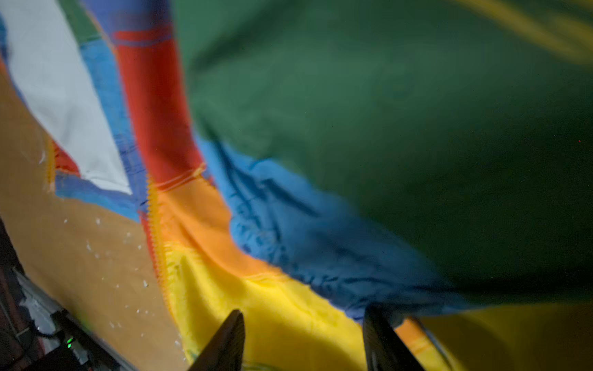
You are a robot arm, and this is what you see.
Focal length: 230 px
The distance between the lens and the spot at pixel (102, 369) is 34 cm.
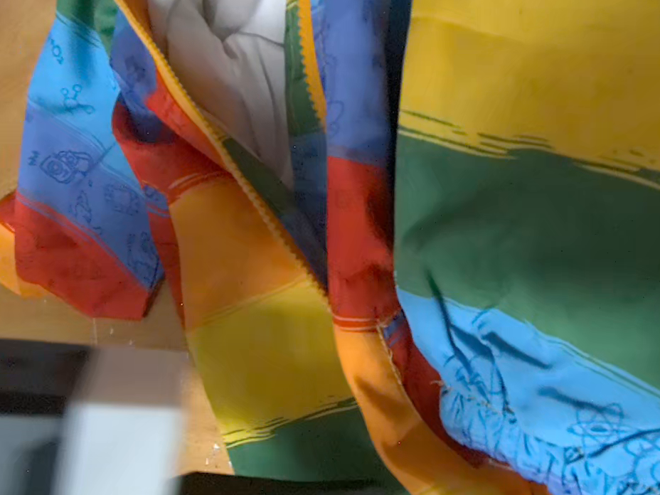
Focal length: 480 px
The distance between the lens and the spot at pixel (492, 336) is 14 cm.
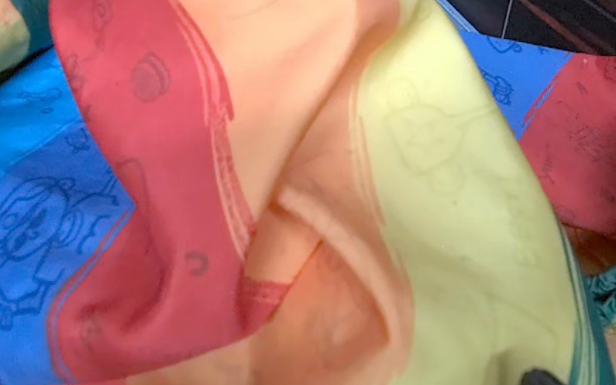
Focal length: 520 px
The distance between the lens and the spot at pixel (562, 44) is 35 cm.
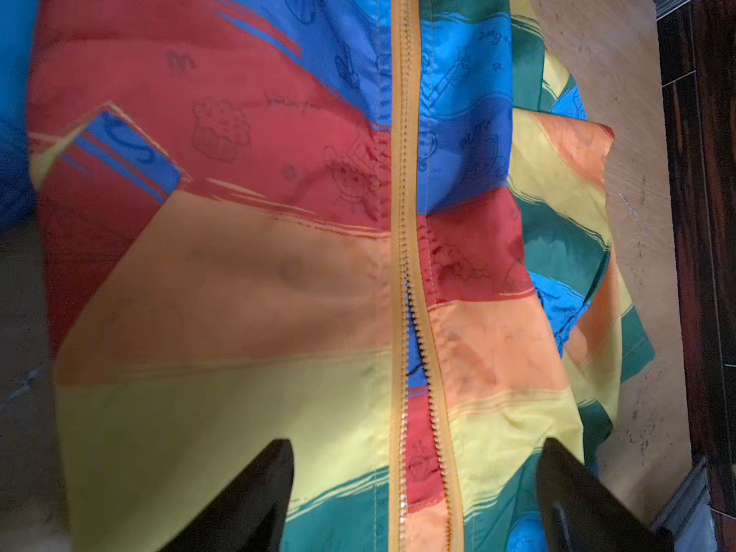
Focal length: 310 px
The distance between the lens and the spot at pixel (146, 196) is 11 cm.
